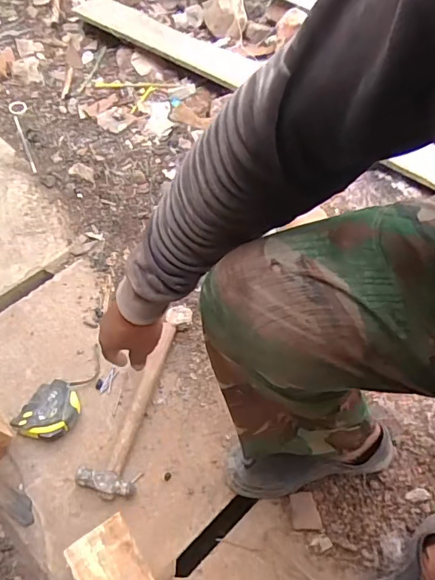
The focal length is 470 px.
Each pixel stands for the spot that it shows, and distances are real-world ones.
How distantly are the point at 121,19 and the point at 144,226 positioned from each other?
73.8 cm

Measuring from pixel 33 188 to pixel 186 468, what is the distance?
2.448 ft

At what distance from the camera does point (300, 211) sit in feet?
1.52

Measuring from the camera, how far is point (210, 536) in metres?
0.75

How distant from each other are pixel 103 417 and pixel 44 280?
341 mm

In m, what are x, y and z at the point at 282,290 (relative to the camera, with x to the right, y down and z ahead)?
(0.054, 0.001, 0.402)

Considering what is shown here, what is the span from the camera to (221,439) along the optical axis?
82.7cm

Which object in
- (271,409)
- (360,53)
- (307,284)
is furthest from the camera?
(271,409)

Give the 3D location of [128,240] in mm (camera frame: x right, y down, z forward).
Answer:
(-204, -111, 1048)

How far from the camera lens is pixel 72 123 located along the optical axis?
123.7 centimetres

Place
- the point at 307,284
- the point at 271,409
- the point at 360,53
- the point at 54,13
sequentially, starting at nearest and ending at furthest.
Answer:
1. the point at 360,53
2. the point at 307,284
3. the point at 271,409
4. the point at 54,13

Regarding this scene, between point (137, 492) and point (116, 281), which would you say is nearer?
point (137, 492)

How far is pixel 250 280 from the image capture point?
41.2 centimetres

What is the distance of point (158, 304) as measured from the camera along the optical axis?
21.19 inches

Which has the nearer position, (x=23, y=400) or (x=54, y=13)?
(x=23, y=400)

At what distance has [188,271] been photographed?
0.50 meters

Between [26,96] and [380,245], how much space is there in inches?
47.97

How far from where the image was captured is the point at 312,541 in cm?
75.0

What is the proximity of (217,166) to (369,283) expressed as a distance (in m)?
0.16

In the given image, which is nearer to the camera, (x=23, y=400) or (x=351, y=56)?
(x=351, y=56)

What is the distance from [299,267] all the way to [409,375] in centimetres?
14.9

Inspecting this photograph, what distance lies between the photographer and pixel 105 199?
3.588 feet

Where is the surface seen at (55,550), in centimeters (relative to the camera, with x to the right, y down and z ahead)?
(-25.7, 41.4, 69.9)
